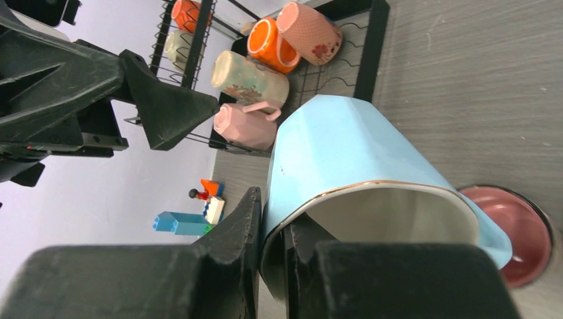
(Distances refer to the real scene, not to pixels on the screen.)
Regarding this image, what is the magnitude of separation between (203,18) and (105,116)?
0.290 meters

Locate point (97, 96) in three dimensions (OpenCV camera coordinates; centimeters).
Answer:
(-9.3, -3.4, 14.7)

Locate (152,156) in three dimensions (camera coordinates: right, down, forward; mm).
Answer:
(-339, -17, 773)

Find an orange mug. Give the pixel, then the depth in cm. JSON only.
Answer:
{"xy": [269, 45], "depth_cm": 54.2}

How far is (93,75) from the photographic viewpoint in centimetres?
14.3

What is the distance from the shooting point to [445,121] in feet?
1.273

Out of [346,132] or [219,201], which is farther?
[219,201]

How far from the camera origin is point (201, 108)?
23.4 centimetres

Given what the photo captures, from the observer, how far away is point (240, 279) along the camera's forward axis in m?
0.061

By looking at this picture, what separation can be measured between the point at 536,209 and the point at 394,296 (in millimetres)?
266

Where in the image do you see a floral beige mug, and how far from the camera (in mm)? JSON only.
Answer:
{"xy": [249, 76], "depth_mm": 539}

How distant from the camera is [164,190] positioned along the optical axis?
0.803 meters

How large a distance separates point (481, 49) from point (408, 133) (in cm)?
13.9

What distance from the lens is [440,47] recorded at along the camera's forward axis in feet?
1.355

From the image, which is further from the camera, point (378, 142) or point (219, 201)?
point (219, 201)

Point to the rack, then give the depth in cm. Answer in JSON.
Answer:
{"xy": [368, 60], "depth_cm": 43.7}

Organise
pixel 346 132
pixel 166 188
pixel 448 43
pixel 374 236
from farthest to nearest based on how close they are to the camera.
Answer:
pixel 166 188 > pixel 448 43 > pixel 374 236 > pixel 346 132

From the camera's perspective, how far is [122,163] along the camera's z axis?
2.377 ft

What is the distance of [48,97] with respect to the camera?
149 mm

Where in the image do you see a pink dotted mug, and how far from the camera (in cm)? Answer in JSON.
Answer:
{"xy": [309, 30], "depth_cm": 47.7}

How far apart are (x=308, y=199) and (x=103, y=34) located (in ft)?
2.579
